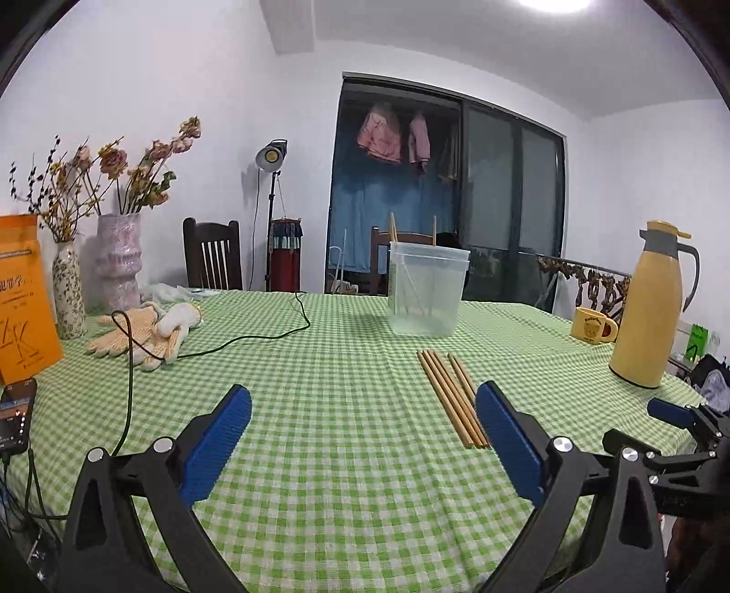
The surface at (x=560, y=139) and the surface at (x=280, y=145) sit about 278 cm from each other.
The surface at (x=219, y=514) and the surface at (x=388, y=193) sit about 344 cm from each other.
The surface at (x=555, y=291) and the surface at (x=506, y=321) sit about 239 cm from each other.
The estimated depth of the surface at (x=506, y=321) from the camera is 68 cm.
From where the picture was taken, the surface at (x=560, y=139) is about 200 cm away.
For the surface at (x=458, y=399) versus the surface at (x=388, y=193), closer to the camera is the surface at (x=458, y=399).
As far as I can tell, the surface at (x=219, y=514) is 14 cm from the camera.
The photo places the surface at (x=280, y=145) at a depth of 163 cm.
